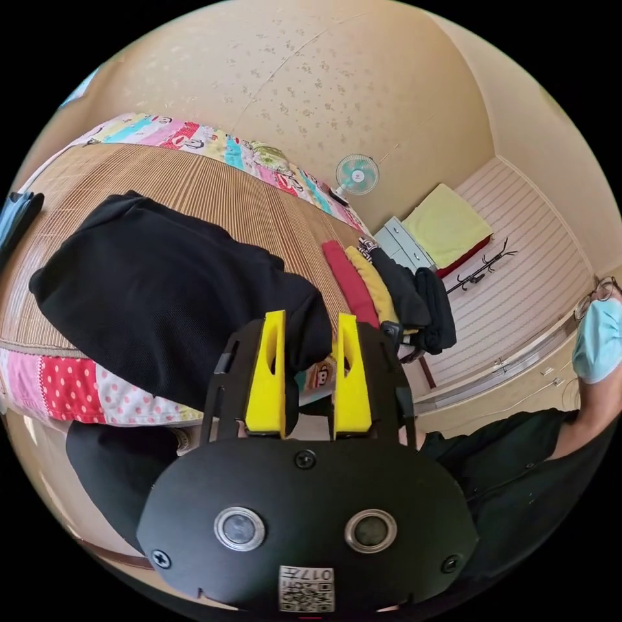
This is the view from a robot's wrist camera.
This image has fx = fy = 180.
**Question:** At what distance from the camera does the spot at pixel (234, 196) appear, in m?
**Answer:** Approximately 0.481m.

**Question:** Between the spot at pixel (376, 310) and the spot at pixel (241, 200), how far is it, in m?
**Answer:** Approximately 0.555m.

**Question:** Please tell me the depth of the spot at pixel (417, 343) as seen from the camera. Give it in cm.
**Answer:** Approximately 61.5cm.

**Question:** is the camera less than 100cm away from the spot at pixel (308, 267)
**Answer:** Yep.

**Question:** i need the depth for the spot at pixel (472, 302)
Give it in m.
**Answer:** Approximately 1.700m.

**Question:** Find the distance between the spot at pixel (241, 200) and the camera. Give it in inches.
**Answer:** Approximately 19.8in.

